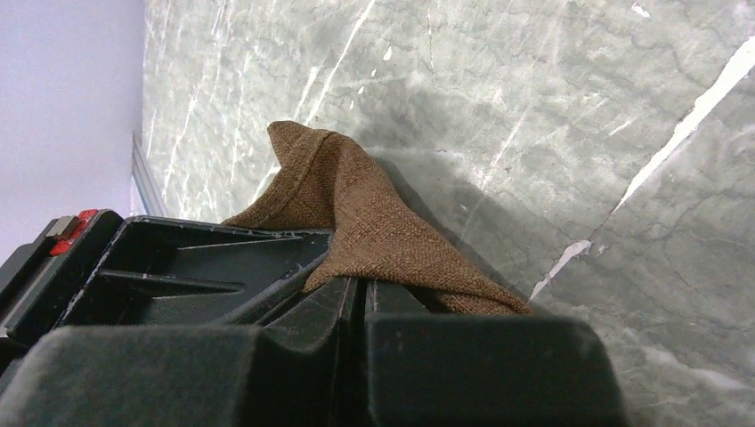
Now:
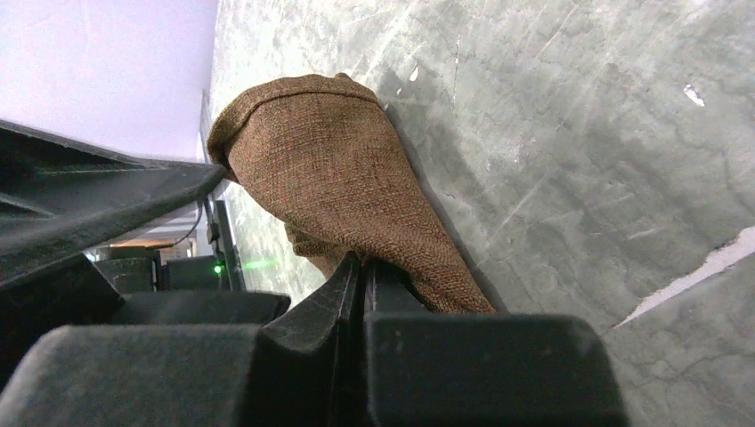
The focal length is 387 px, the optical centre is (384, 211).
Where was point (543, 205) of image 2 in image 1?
[531, 132]
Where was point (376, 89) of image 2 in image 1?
[348, 77]
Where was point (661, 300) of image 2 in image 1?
[646, 175]
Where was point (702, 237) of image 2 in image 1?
[667, 114]
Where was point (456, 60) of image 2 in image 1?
[429, 32]
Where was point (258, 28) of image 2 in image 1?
[200, 52]
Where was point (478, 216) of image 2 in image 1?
[472, 160]
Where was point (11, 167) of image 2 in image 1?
moved
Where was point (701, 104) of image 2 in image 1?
[646, 16]
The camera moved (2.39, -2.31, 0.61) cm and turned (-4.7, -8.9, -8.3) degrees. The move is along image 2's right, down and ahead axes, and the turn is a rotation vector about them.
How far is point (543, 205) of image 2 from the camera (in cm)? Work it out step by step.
Same point in image 1: (531, 132)
Lens distortion: small
Corrected for the turn = (531, 132) rotated by (4.7, 8.9, 8.3) degrees = (622, 120)
Shift in y = 120 − 205 = -85 px
Pixels from centre = 120 − 211 = -91 px
Depth = (focal length × move down − pixels from centre × move ahead) ÷ shift = (387 × (-2.31) − (-91) × 0.61) ÷ (-85) = (-893.97 − (-55.51)) ÷ (-85) = -838.46 ÷ (-85) = 9.9 cm
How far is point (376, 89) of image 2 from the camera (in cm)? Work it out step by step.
Same point in image 1: (348, 77)
Lens distortion: small
Corrected for the turn = (348, 77) rotated by (4.7, 8.9, 8.3) degrees = (431, 41)
Shift in x = 431 − 376 = 55 px
Pixels from centre = 431 − 384 = 47 px
Depth = (focal length × move right − pixels from centre × move ahead) ÷ shift = (387 × 2.39 − 47 × 0.61) ÷ 55 = (924.93 − 28.67) ÷ 55 = 896.26 ÷ 55 = 16.3 cm
